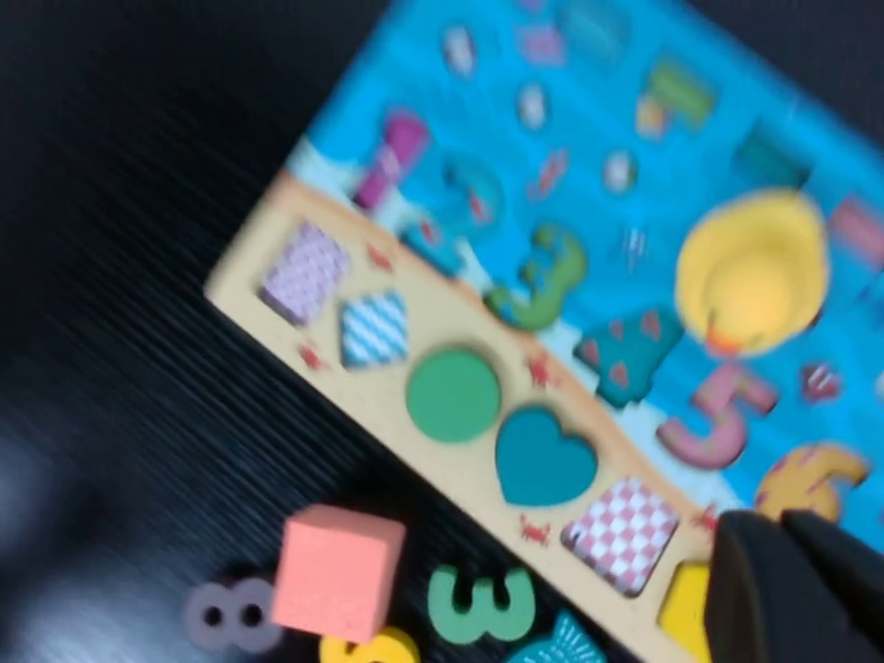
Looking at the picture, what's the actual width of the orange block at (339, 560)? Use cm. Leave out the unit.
4.1
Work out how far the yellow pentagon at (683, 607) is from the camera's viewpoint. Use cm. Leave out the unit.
30.1
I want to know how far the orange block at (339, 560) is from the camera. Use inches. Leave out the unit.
11.7
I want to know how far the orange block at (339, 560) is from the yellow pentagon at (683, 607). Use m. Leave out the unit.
0.124
